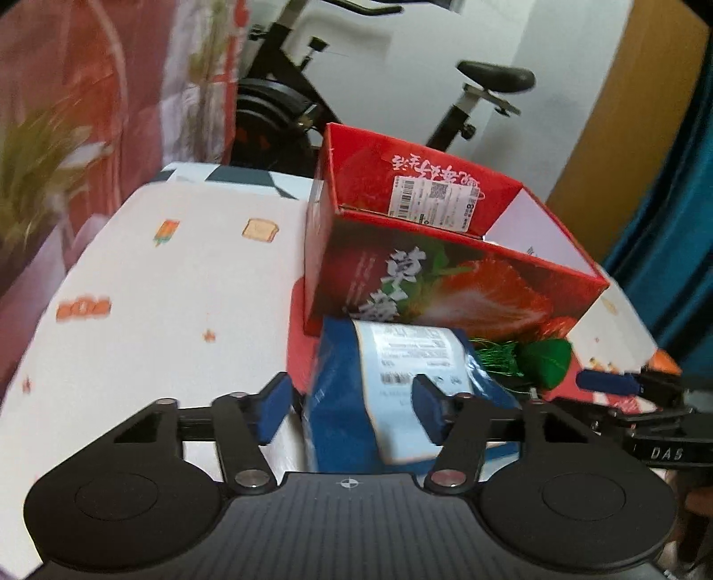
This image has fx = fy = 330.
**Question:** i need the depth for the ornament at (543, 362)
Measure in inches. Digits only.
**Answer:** 11.6

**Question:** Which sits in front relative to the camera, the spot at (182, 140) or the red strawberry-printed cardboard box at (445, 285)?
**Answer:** red strawberry-printed cardboard box at (445, 285)

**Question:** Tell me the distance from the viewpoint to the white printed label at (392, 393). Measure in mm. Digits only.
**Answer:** 231

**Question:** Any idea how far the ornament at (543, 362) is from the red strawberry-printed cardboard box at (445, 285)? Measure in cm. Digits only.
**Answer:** 14.1

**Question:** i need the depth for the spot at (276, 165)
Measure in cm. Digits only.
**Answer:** 93.7

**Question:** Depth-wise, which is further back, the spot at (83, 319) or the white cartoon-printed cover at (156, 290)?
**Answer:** white cartoon-printed cover at (156, 290)

